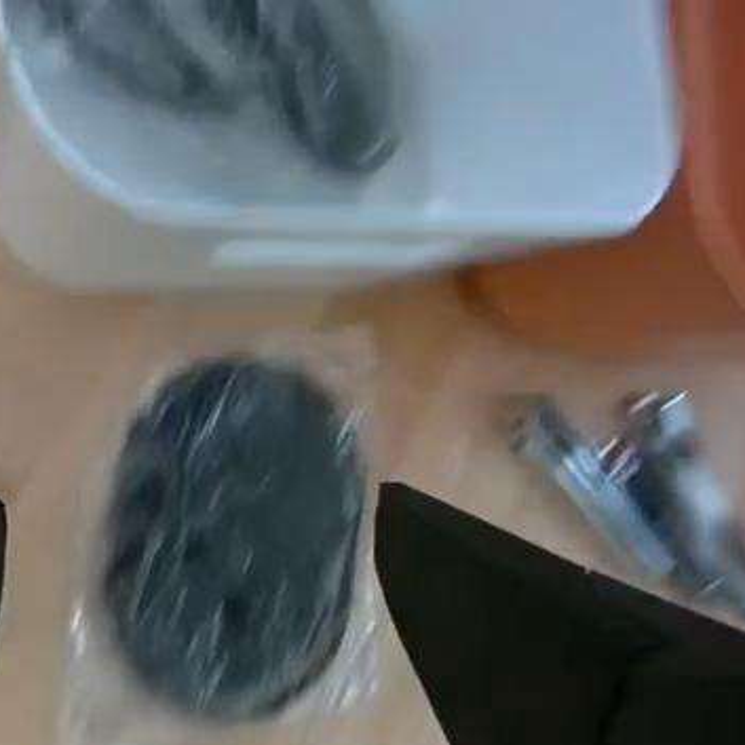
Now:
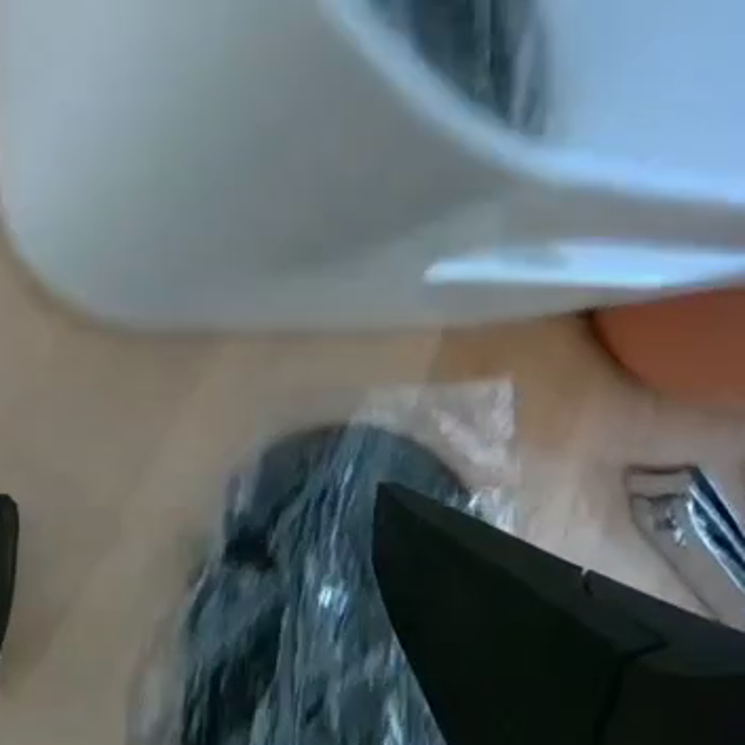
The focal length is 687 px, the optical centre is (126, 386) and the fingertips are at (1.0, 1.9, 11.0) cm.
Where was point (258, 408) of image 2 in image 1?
[175, 345]
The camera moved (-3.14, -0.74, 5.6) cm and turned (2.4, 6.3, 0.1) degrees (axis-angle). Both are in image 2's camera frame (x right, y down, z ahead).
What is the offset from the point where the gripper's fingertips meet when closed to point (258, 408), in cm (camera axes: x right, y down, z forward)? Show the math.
Same point in image 1: (175, 345)
Lens distortion: small
With the camera's turn undone = (175, 345) rotated by (-2.4, -6.3, -0.1) degrees = (99, 374)
Shift in x = 99 - 258 = -159 px
Pixels from centre = 99 - 126 = -27 px
Depth = (focal length * move right - pixels from centre * move ahead) / shift = (687 * (-3.14) - (-27) * 5.6) / (-159) = (-2157.18 - (-151.2)) / (-159) = -2005.98 / (-159) = 12.6 cm
Right of the camera = (x - centre x) * depth / focal length = (258 - 126) * 12.6 / 687 = 2.4 cm
Down from the camera = (y - centre y) * depth / focal length = (408 - 386) * 12.6 / 687 = 0.4 cm
From the fingertips = (right, down, depth) - fingertips = (2.4, 0.4, 12.6) - (1.0, 1.9, 11.0) = (1.4, -1.5, 1.6) cm
Between the fingers? no
